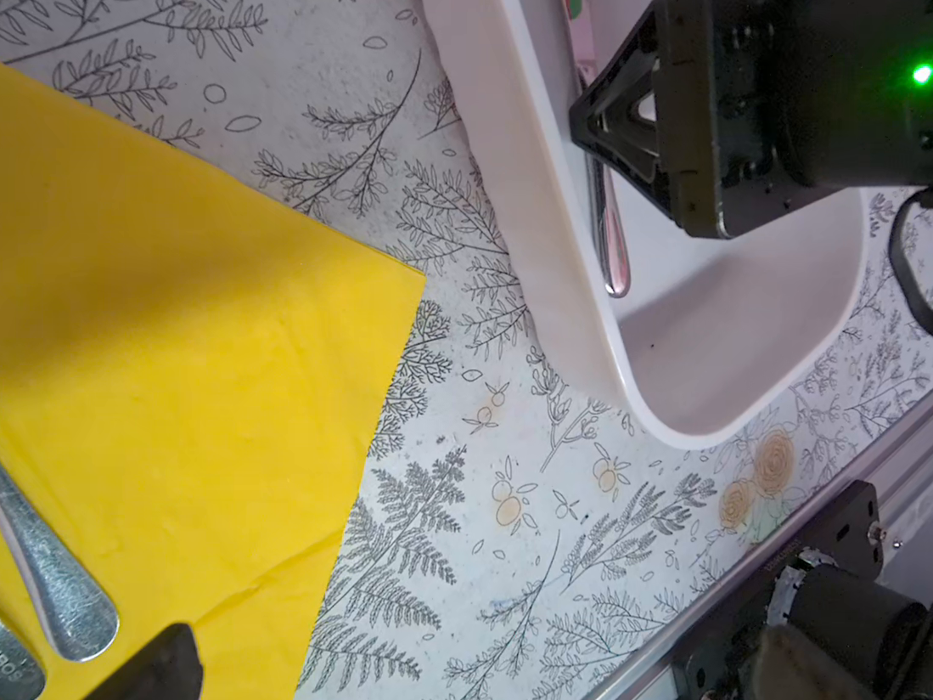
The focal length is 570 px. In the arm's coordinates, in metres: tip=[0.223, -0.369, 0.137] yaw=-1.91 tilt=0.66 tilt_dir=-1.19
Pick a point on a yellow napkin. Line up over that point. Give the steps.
Yellow napkin: pixel (131, 324)
Going straight down, the gripper lands at: (295, 469)
Offset right in the image ≈ -0.048 m
Offset up in the image ≈ 0.049 m
Image right, in the arm's axes = (cos(yaw), sin(yaw)) = (cos(-1.91), sin(-1.91)) = (-0.333, -0.943)
Image up, in the arm's axes = (-sin(yaw), cos(yaw)) = (0.943, -0.333)
Move = offset right × image right + offset up × image up = -0.048 × (-0.333, -0.943) + 0.049 × (0.943, -0.333) = (0.062, 0.029) m
New position = tip + move = (0.223, -0.369) + (0.062, 0.029) = (0.285, -0.340) m
Length of the move = √(0.062² + 0.029²) = 0.068 m
Lined up already (within 0.02 m)? 0.068 ≥ 0.02, so no
